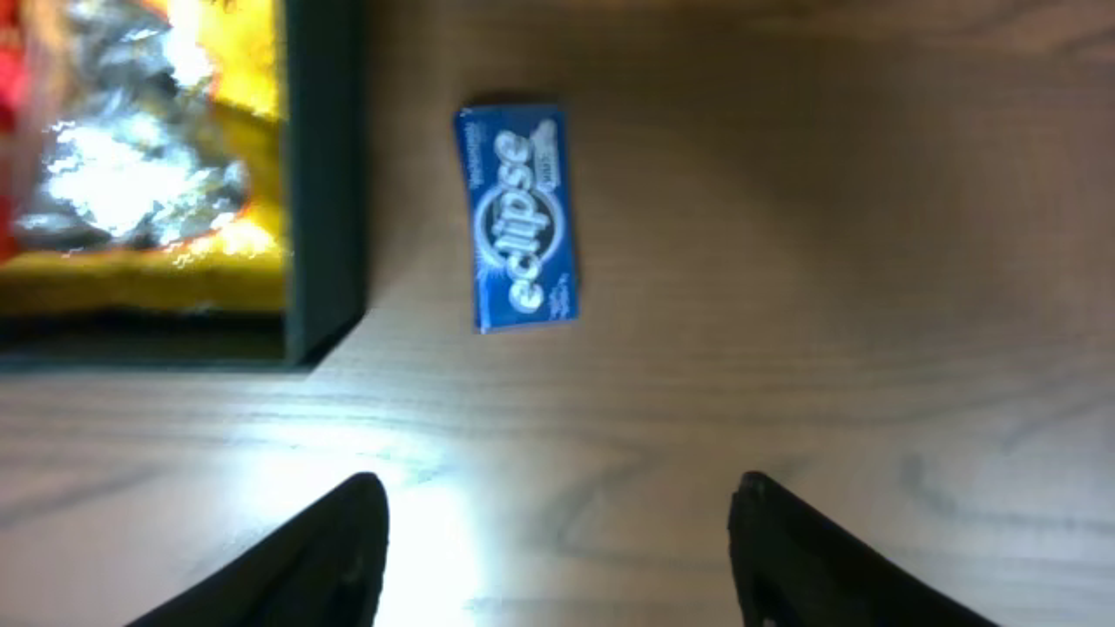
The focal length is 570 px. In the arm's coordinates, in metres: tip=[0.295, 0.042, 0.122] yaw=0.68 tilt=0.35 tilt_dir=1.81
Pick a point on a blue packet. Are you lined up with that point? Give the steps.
Blue packet: pixel (509, 136)
Where the gripper would land: (501, 361)
Gap right in the picture ~ 0.001 m
Gap up in the picture ~ 0.083 m
Picture right, in the arm's axes = (cos(yaw), sin(yaw)) = (cos(0.68), sin(0.68)) = (0.778, 0.629)
Picture up, in the arm's axes = (-sin(yaw), cos(yaw)) = (-0.629, 0.778)
Move = gap right * picture right + gap up * picture up = 0.001 * (0.778, 0.629) + 0.083 * (-0.629, 0.778) = (-0.051, 0.065) m
Goal = tip + move = (0.295, 0.042) + (-0.051, 0.065) = (0.244, 0.107) m
Length of the move = sqrt((-0.051)**2 + 0.065**2) = 0.083 m
Lined up (within 0.02 m)? 0.083 >= 0.02, so no
